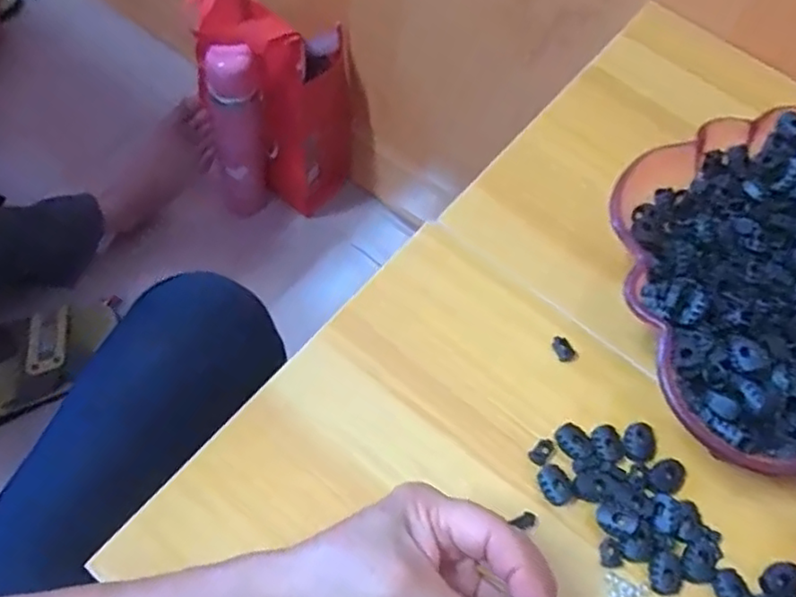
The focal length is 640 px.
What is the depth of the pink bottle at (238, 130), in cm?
89.5
